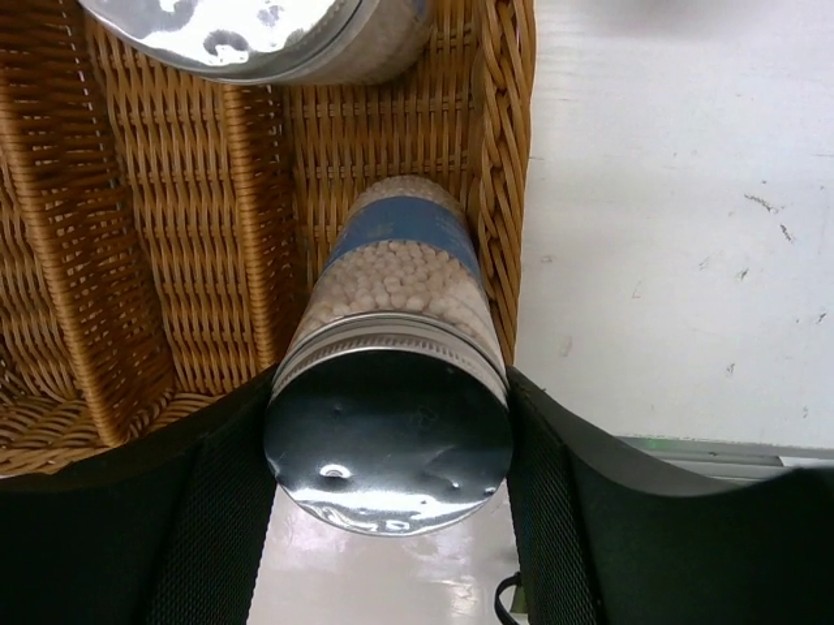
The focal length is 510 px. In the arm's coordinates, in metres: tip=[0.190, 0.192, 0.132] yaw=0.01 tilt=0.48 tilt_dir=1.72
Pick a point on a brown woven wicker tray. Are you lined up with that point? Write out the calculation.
Brown woven wicker tray: at (175, 202)
Going straight down, the gripper lands at: (395, 376)
Gap right in the picture ≈ -0.123 m
Gap up in the picture ≈ 0.028 m
Picture right, in the arm's axes = (cos(yaw), sin(yaw)) = (cos(0.01), sin(0.01)) = (1.000, 0.010)
Picture up, in the arm's axes = (-sin(yaw), cos(yaw)) = (-0.010, 1.000)
Move = gap right × picture right + gap up × picture up = -0.123 × (1.000, 0.010) + 0.028 × (-0.010, 1.000) = (-0.123, 0.027) m
Target = tip + move = (0.190, 0.192) + (-0.123, 0.027) = (0.067, 0.219) m
Length of the move = √((-0.123)² + 0.027²) = 0.126 m
Lined up (within 0.02 m)? 0.126 ≥ 0.02, so no
